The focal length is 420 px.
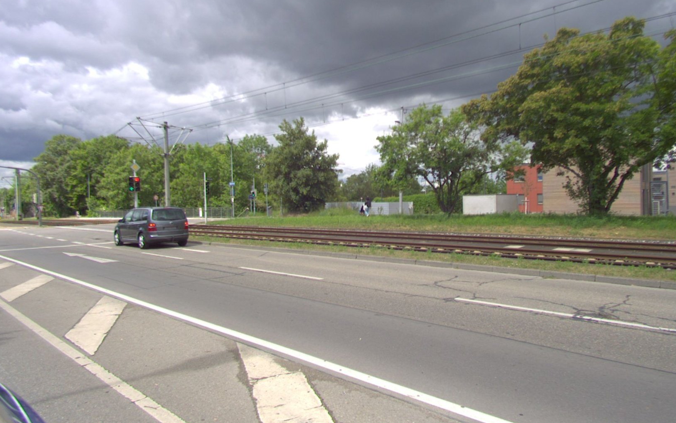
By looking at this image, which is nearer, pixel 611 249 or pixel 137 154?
pixel 611 249

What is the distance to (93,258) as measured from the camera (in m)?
14.0

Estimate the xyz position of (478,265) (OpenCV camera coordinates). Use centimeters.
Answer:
(318, 119, 934)

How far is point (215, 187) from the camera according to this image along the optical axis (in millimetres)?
56026

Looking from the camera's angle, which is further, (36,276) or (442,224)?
(442,224)

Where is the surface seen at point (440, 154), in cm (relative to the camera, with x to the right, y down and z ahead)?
(567, -305, 2270)

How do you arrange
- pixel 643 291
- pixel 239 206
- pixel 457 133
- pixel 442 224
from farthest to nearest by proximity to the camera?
pixel 239 206, pixel 457 133, pixel 442 224, pixel 643 291

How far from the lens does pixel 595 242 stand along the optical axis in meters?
14.3

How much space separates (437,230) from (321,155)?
23889 millimetres

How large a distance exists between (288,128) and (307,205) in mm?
8148

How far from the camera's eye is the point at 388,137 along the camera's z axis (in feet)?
87.4

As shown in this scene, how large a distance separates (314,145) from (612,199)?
30.0 metres

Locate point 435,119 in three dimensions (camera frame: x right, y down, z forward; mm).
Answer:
(5470, -4966, 22990)

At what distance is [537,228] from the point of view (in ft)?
58.4

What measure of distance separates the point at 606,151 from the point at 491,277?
12246 mm

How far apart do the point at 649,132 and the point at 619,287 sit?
1143 centimetres

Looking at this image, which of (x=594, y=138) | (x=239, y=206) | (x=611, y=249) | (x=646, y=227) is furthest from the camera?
(x=239, y=206)

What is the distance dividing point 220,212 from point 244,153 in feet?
26.3

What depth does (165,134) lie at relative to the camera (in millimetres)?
30345

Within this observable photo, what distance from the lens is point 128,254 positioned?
1506cm

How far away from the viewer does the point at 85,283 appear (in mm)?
8946

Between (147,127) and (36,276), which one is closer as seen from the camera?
(36,276)

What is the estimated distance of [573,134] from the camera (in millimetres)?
15711
